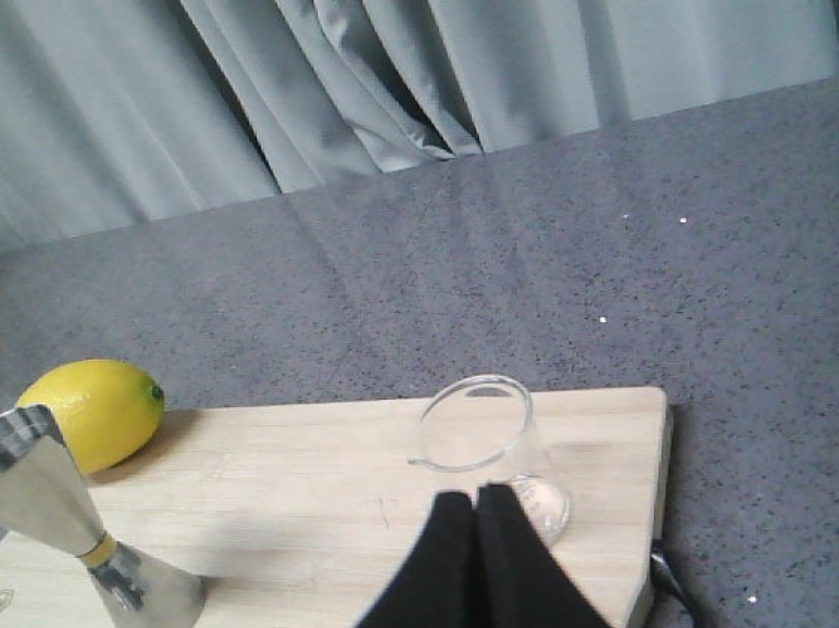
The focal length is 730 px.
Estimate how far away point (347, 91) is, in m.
0.65
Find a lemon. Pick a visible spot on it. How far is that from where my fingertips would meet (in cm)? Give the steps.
Where the fingertips would meet: pixel (486, 540), depth ≈ 11.7 cm
Lemon: pixel (106, 403), depth ≈ 40.7 cm
Forward = object depth − fingertip depth = 40.7 − 11.7 = 29.0 cm
Right of the fingertips ≈ -20.8 cm
Down from the fingertips ≈ 0.2 cm
Total distance = √(forward² + right² + down²) = √(29.0² + (-20.8)² + 0.2²) = 35.7 cm
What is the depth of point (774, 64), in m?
0.56
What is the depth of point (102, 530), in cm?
30.4
